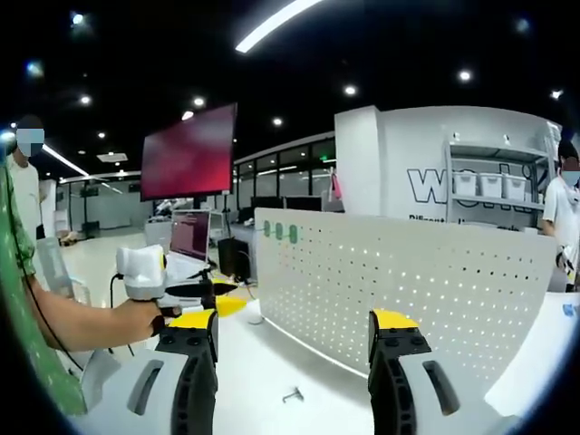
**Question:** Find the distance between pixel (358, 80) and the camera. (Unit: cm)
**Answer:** ~210.7 cm

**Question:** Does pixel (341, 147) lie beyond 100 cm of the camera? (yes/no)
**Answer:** yes

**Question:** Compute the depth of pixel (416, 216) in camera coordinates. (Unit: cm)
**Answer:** ~226.2 cm

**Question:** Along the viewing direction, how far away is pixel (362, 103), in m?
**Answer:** ~2.558 m

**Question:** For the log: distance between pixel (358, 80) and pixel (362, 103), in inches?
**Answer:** ~19.8 in

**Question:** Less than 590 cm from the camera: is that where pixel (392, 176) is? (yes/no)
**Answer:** yes

